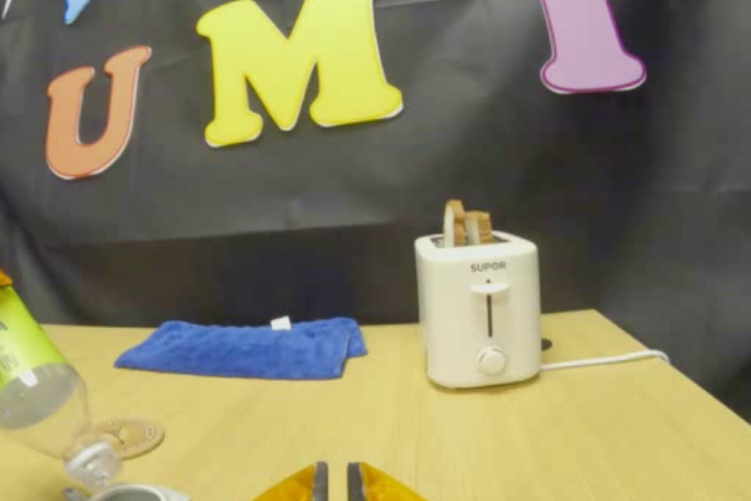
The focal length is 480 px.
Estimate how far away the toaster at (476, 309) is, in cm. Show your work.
Actual size ≈ 12.6 cm
Edge pixels: (419, 312), (538, 306)
Apparent size = √((538 − 419)² + (312 − 306)²) = 119 px
Depth = focal length × actual size / apparent size = 480 × 12.6 / 119 = 50.8 cm
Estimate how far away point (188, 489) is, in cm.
34.1
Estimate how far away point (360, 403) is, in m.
0.503
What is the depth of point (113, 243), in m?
0.949
